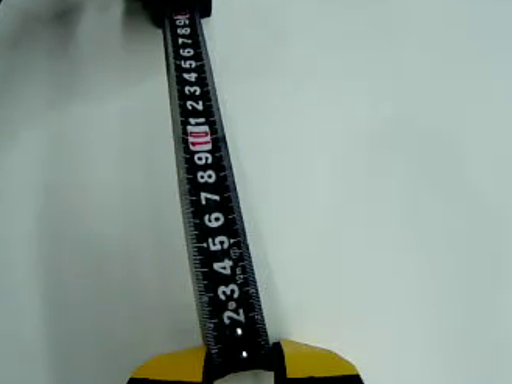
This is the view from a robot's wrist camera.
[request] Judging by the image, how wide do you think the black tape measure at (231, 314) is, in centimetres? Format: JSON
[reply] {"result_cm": 2.2}
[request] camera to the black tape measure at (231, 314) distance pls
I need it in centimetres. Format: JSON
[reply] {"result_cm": 11.2}
